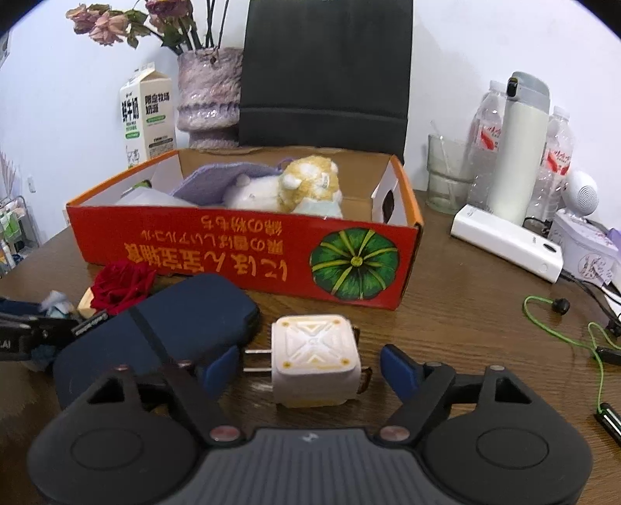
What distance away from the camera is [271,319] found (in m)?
0.201

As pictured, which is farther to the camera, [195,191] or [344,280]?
[195,191]

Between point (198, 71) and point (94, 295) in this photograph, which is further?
point (198, 71)

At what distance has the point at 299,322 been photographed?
0.500ft

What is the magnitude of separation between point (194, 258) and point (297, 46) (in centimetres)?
34.1

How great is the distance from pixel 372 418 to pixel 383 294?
91 millimetres

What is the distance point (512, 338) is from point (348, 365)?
0.154 meters

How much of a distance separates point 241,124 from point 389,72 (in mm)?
236

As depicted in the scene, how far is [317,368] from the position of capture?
5.07 inches

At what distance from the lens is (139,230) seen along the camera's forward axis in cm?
20.3

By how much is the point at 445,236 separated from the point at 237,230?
0.251 meters

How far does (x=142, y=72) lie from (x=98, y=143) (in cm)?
48.0

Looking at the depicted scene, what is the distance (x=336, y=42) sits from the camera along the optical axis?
29.6 centimetres

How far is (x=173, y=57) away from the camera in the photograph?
1.449 ft

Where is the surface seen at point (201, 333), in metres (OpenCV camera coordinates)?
(-0.061, 0.029, 0.149)

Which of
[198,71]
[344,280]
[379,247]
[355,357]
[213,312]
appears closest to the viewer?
[355,357]

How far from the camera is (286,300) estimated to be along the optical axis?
0.217m

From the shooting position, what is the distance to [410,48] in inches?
10.21

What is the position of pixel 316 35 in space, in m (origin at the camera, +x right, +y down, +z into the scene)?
(0.006, -0.345, 0.297)

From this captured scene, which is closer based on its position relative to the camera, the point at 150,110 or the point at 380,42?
the point at 380,42

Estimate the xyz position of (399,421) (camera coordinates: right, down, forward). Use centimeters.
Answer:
(2.1, 3.4, 6.1)

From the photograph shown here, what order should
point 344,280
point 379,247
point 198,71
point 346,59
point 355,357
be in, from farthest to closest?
point 198,71
point 346,59
point 344,280
point 379,247
point 355,357

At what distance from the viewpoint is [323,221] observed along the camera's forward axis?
17.5 cm
